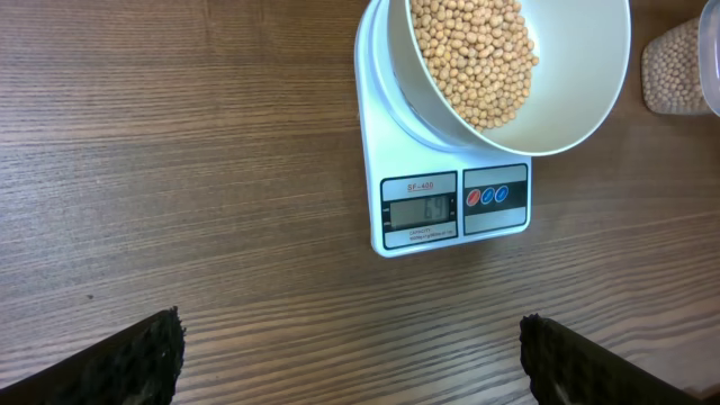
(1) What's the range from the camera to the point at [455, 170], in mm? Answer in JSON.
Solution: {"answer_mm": 290}
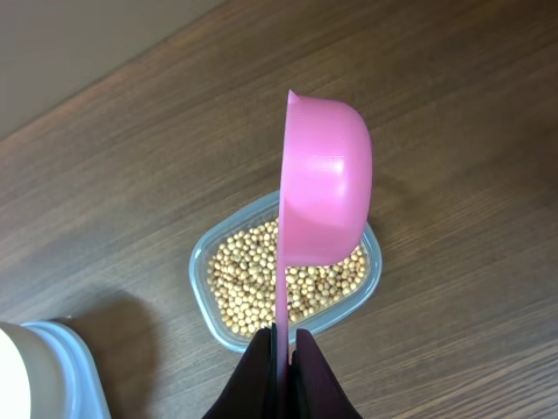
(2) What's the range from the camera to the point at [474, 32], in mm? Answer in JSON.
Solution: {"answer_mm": 402}
